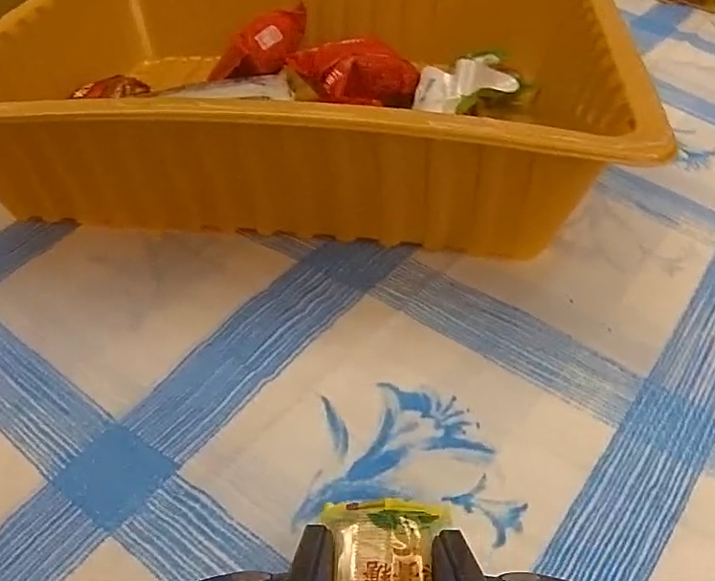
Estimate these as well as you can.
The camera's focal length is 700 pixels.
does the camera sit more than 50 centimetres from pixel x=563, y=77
Nope.

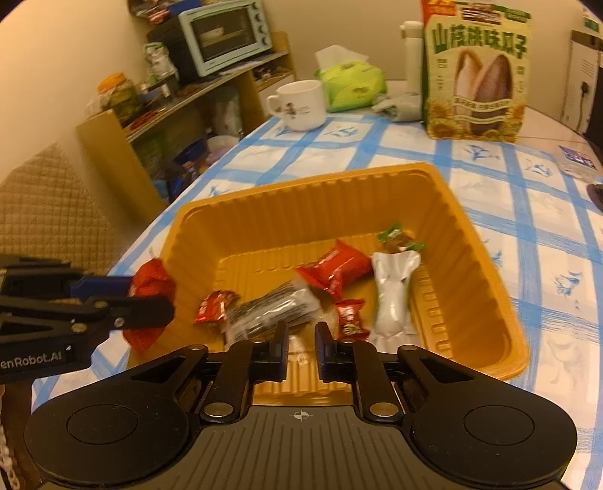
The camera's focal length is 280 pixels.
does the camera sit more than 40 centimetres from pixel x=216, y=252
Nope.

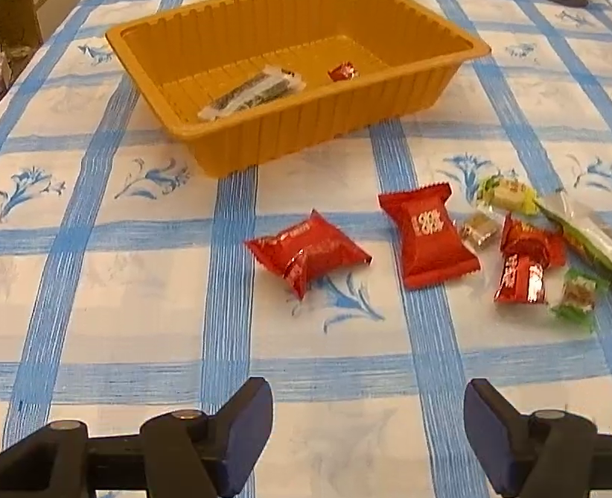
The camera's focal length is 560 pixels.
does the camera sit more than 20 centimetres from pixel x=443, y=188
Yep.

